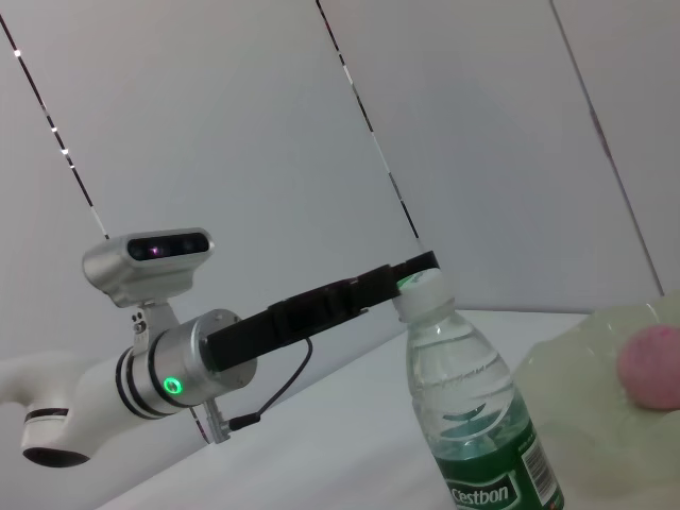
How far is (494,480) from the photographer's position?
0.345 m

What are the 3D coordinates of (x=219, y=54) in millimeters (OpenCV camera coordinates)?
(-170, -269, 862)

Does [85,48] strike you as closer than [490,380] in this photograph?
No

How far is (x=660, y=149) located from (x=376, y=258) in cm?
46.6

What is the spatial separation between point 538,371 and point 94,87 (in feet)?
2.063

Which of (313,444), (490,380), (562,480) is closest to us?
(490,380)

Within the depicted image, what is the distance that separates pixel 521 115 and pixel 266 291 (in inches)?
16.44

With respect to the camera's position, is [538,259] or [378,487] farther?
[538,259]

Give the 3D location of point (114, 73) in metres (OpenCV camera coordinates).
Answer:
(-0.293, -0.230, 0.815)

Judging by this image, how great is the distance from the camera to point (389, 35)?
2.657 ft

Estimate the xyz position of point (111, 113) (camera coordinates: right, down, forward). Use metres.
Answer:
(-0.297, -0.180, 0.815)

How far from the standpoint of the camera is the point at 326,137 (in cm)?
92.1

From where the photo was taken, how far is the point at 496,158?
0.746m

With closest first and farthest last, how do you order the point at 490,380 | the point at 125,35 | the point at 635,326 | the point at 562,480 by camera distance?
the point at 490,380 < the point at 562,480 < the point at 635,326 < the point at 125,35

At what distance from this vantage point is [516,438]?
34.5cm

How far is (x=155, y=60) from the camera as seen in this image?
833 millimetres

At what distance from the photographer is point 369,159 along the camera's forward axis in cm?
94.5

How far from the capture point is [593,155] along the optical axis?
24.63 inches

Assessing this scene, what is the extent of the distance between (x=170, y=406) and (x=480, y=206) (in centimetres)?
50.9

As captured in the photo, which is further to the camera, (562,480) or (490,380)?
(562,480)

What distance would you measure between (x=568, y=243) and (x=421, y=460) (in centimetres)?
30.2

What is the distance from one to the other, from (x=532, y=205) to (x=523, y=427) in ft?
1.400

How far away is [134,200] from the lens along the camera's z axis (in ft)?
2.720
